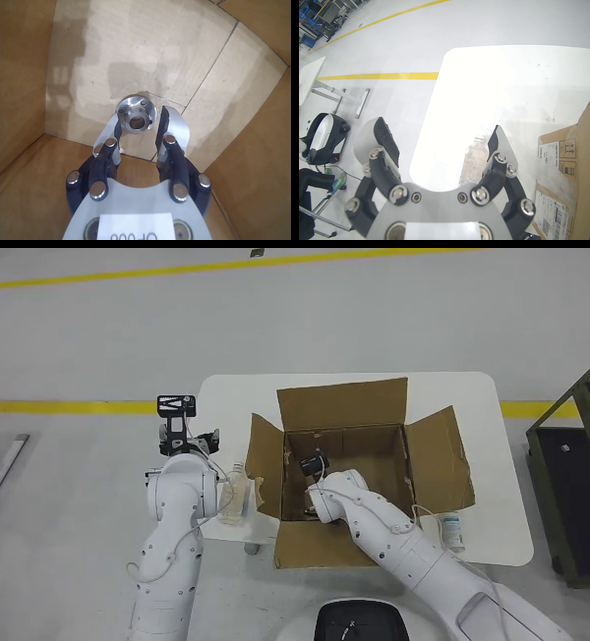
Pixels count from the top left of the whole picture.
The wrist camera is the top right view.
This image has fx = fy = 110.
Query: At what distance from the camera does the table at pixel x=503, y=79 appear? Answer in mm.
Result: 380 mm
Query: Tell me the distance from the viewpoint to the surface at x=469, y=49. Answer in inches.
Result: 18.0 in
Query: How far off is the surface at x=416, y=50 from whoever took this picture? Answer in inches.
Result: 59.2 in
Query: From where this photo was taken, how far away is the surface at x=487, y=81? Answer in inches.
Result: 15.7 in
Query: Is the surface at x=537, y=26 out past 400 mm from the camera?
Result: yes
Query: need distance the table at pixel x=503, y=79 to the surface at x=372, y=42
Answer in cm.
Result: 266.1 cm
